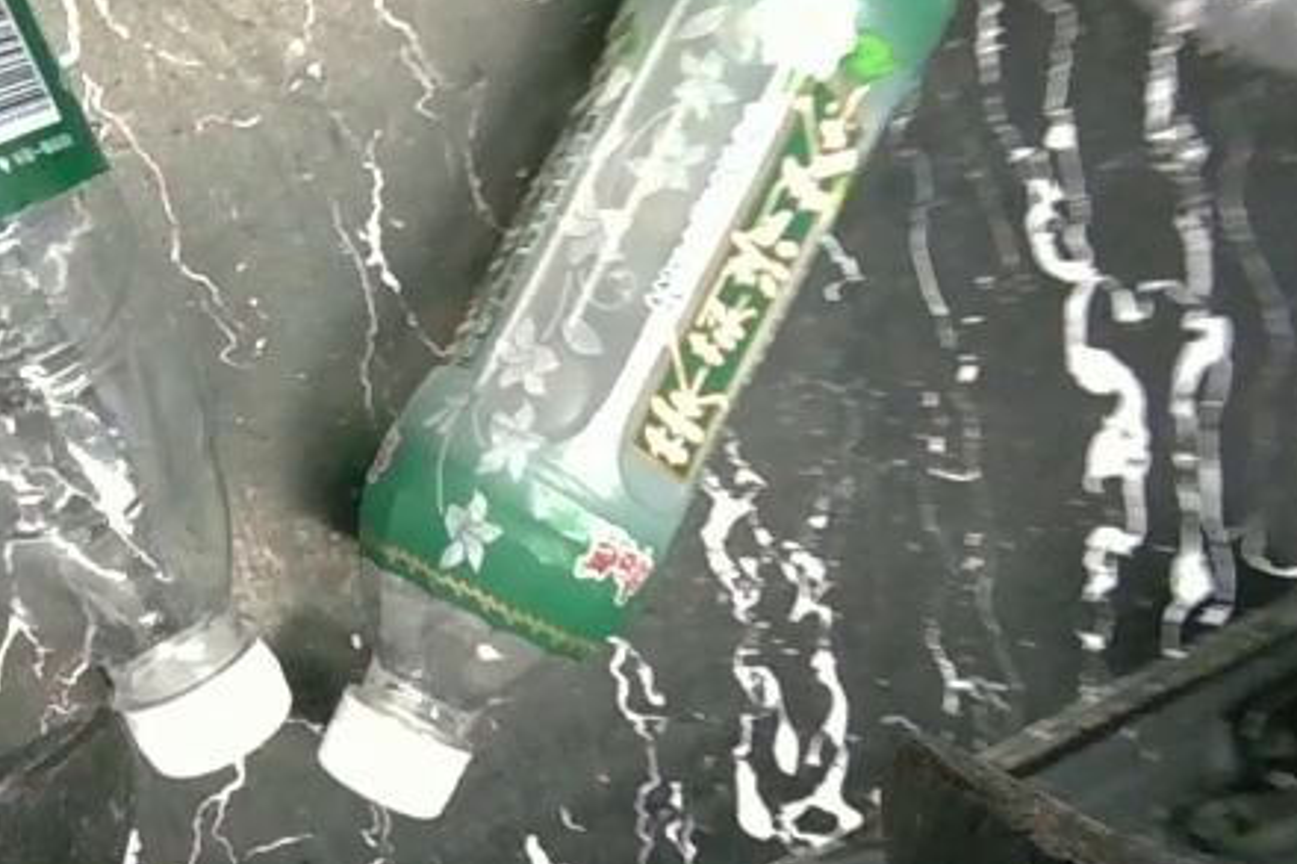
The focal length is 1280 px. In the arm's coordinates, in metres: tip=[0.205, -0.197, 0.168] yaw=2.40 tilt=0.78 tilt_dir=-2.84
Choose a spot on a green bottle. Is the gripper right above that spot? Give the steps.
Green bottle: pixel (785, 10)
Going straight down, the gripper lands at: (244, 564)
Gap right in the picture ~ 0.102 m
Gap up in the picture ~ 0.105 m
Picture right, in the arm's axes = (cos(yaw), sin(yaw)) = (cos(2.40), sin(2.40)) = (-0.737, 0.675)
Picture up, in the arm's axes = (-sin(yaw), cos(yaw)) = (-0.675, -0.737)
Move = gap right * picture right + gap up * picture up = 0.102 * (-0.737, 0.675) + 0.105 * (-0.675, -0.737) = (-0.146, -0.009) m
New position = tip + move = (0.205, -0.197) + (-0.146, -0.009) = (0.059, -0.206) m
Length of the move = sqrt((-0.146)**2 + (-0.009)**2) = 0.146 m
Lined up (within 0.02 m)? 0.146 >= 0.02, so no
